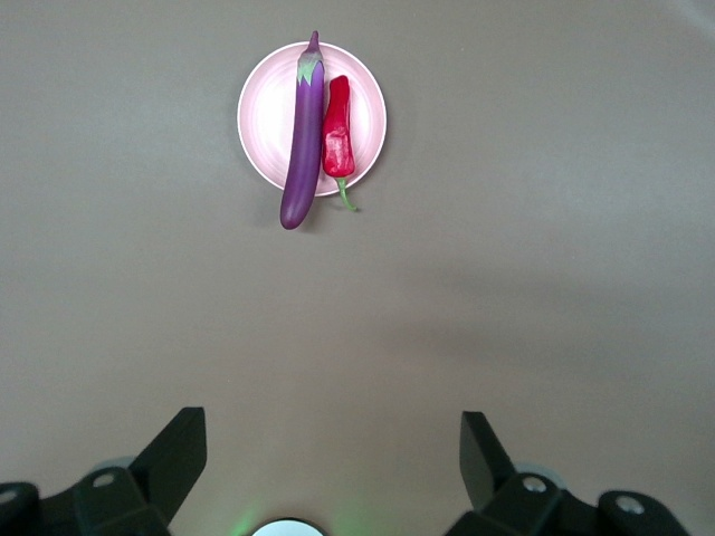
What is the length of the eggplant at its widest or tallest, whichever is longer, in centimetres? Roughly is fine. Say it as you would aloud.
Twenty-five centimetres.

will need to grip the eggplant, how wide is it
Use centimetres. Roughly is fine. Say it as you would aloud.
Four centimetres.

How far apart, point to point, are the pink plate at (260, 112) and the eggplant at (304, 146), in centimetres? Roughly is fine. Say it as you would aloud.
Ten centimetres.

